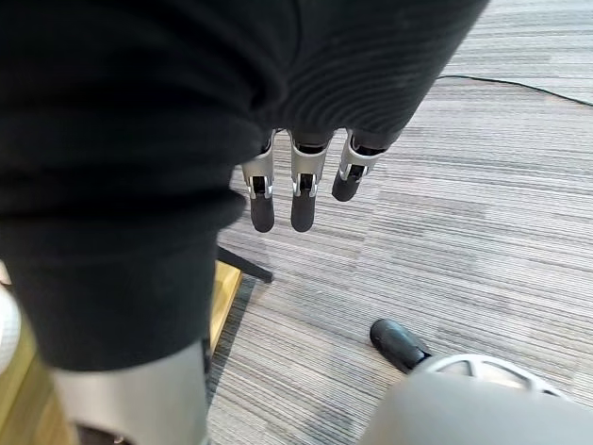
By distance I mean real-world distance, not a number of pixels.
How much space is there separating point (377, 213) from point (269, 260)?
27.0cm

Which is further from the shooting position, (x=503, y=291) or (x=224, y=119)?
(x=503, y=291)

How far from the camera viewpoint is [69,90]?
0.114ft

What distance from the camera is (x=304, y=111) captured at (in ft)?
0.225

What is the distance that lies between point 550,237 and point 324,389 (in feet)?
1.576

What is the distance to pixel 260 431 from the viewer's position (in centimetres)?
55.0

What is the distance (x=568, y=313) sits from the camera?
17.69 inches

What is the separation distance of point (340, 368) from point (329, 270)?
0.193m

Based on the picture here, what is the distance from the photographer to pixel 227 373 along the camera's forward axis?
0.616 m

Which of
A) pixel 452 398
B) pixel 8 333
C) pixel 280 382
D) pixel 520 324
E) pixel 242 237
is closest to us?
pixel 452 398

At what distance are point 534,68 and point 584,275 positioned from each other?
43.4 cm

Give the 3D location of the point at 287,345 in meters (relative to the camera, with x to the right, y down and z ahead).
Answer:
(-0.020, 0.258, 0.591)

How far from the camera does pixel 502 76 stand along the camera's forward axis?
63.0 centimetres

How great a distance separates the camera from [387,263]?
1.894ft

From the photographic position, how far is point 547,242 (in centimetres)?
49.4

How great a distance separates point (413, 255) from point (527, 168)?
262mm

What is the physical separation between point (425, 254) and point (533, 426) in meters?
0.465

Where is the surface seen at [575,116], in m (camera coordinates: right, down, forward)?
(0.523, -0.199, 0.549)

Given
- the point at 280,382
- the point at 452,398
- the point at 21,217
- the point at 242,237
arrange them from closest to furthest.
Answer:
the point at 21,217 < the point at 452,398 < the point at 280,382 < the point at 242,237

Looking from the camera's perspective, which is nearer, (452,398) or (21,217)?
(21,217)

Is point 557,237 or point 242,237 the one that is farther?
point 242,237

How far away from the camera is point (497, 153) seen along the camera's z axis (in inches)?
22.74

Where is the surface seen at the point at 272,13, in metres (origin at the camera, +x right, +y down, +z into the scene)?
(-0.003, -0.029, 0.041)
